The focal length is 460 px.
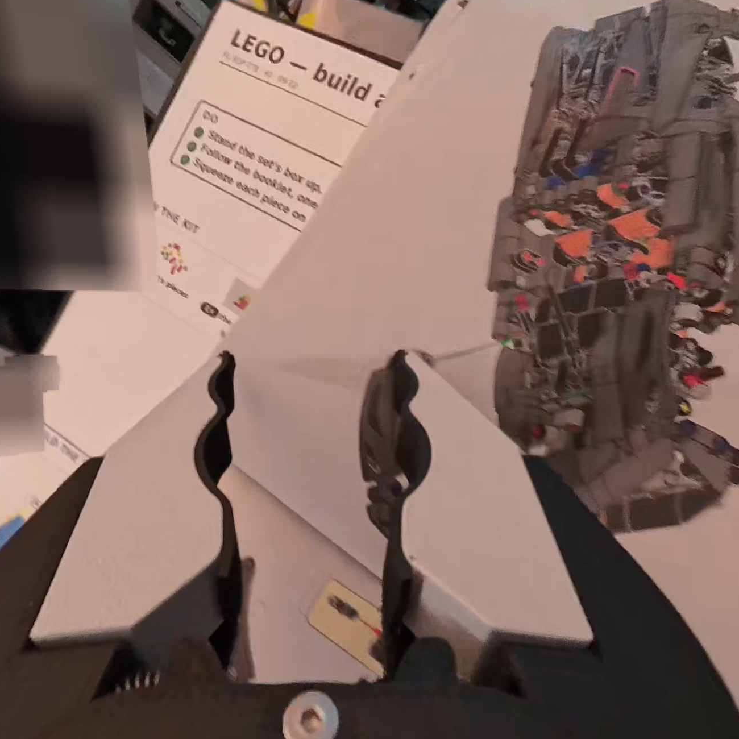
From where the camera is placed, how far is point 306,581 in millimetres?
150

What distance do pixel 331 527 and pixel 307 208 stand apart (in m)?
0.126

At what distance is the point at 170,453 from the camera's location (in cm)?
8.7

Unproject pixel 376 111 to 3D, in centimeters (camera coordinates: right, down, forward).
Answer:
(0.0, -10.0, 18.9)

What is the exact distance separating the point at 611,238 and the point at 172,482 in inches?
6.07

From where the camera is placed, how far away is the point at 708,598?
0.443 feet

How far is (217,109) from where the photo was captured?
7.85 inches

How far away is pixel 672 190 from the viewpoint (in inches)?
6.57

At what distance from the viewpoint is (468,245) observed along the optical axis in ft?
0.541

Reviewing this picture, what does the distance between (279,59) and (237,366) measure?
13.3cm

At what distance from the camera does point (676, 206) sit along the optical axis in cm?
16.5

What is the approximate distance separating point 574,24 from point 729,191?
0.083m

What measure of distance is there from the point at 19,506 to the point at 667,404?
0.864 feet

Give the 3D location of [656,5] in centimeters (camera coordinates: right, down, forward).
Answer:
(10.0, -12.9, 18.9)

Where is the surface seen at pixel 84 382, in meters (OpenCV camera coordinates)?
(-0.132, 0.006, 0.194)

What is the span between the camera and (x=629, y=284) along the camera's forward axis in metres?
0.160

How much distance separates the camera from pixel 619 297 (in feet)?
0.522
